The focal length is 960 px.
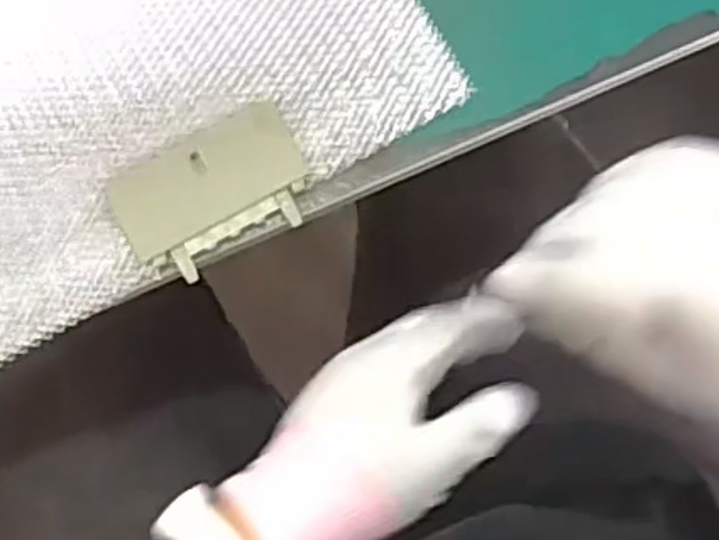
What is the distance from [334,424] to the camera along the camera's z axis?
0.438 m

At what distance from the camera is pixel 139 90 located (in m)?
0.432

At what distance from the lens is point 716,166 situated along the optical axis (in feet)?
1.281

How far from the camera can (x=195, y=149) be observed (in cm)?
42.6

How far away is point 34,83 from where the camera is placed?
431 mm

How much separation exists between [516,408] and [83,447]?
0.262 metres

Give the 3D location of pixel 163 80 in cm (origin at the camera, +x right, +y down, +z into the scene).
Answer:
(-9.1, -8.8, 43.3)

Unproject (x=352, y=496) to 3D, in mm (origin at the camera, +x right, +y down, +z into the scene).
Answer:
(-4, 91, 412)

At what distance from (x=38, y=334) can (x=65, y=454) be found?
0.552 feet

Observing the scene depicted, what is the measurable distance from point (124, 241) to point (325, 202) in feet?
0.301

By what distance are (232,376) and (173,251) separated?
0.345m

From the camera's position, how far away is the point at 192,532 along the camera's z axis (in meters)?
0.416

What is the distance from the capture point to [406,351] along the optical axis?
45.3 cm

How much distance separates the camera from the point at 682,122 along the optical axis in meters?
0.666

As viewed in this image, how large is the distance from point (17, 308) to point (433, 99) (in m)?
0.207

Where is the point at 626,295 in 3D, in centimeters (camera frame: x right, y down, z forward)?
(9.3, 0.7, 35.3)

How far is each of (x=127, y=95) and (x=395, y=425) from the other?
19.0cm

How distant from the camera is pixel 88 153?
428 mm
